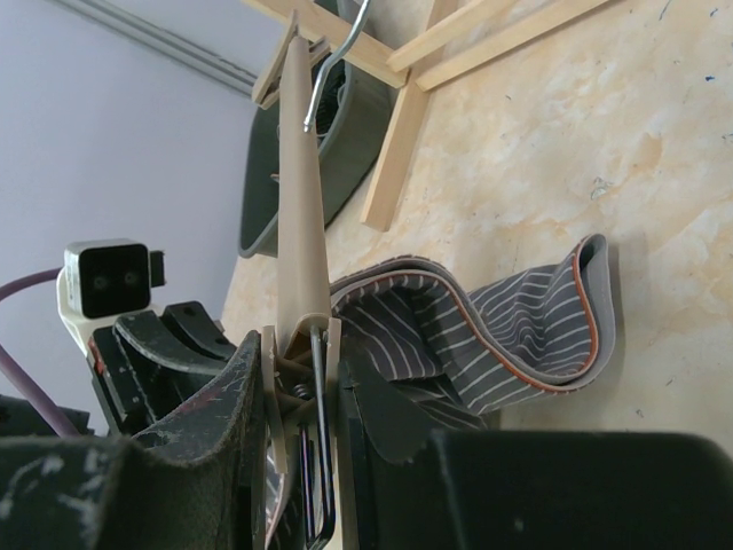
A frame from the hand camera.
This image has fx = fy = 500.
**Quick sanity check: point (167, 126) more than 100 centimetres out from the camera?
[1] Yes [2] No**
[2] No

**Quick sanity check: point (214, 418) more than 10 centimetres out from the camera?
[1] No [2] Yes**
[1] No

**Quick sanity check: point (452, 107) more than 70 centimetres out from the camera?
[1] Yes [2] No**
[2] No

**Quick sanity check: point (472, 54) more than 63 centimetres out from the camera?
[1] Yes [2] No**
[2] No

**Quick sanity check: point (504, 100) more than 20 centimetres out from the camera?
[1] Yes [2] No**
[1] Yes

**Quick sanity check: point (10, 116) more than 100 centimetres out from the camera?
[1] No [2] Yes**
[1] No

